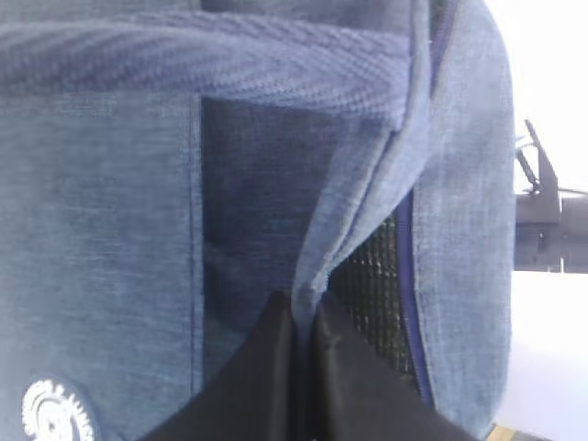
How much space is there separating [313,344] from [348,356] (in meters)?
0.01

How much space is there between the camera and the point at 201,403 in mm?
70

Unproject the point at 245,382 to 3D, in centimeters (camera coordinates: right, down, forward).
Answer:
(-0.8, 3.0, 7.7)

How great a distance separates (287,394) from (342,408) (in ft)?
0.05

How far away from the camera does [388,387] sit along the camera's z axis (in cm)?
7.6

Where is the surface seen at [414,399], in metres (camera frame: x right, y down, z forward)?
(0.019, 0.031, 0.072)

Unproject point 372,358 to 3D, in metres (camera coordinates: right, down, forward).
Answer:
(0.015, 0.029, 0.085)

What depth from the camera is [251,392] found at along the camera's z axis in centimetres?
7.4

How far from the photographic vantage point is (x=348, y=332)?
0.312 ft

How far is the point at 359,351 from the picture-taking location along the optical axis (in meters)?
0.09

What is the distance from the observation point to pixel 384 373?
81 millimetres

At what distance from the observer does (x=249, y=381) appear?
7.7 centimetres

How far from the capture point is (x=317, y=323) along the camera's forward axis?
0.327 ft

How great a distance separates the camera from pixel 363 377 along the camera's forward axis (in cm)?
7.9
